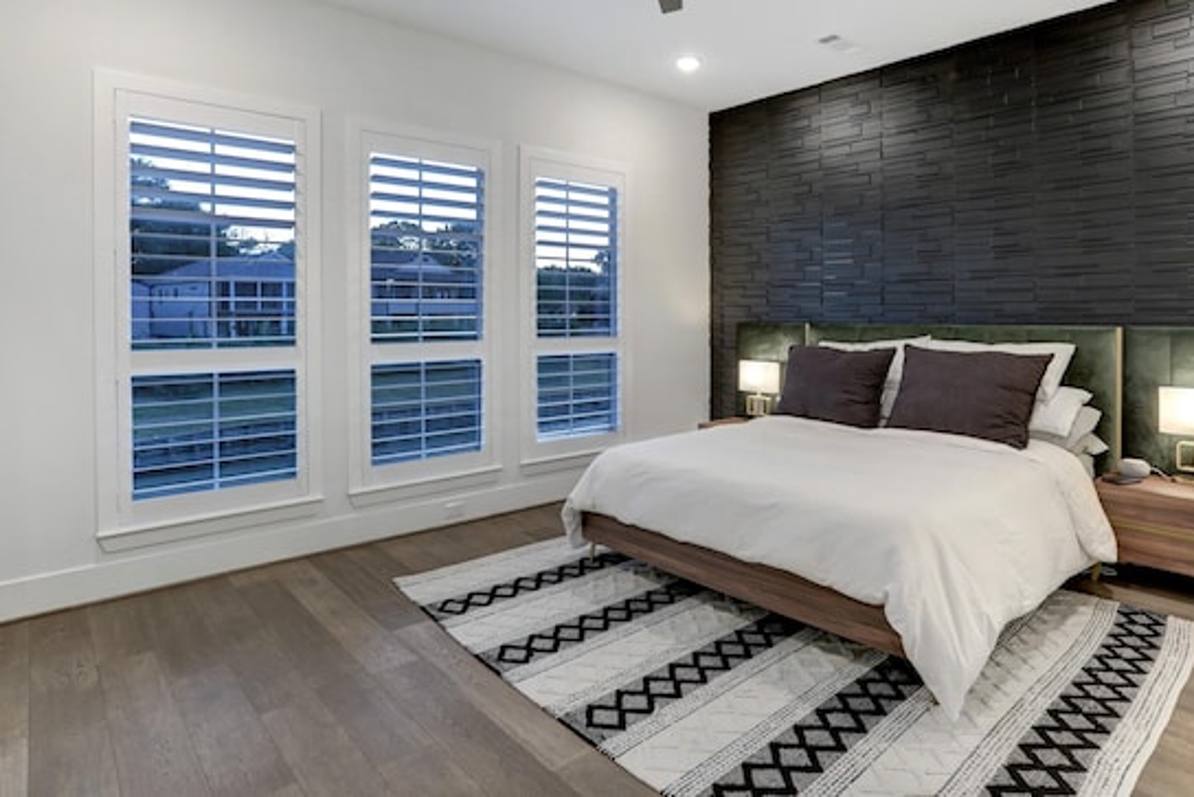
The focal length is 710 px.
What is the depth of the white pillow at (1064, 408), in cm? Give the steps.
Opposite edges: (1029, 429), (1092, 395)
Actual size ≈ 35.5 cm
Size in pixels = √((1092 − 1029)² + (429 − 395)²) = 72 px
Distance = focal length × actual size / size in pixels = 710 × 35.5 / 72 = 350.1 cm
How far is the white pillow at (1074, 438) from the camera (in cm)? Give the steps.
Opposite edges: (1033, 438), (1103, 438)
Actual size ≈ 35.2 cm
Size in pixels = 1103 − 1033 = 70 px
Distance = focal length × actual size / size in pixels = 710 × 35.2 / 70 = 357.0 cm
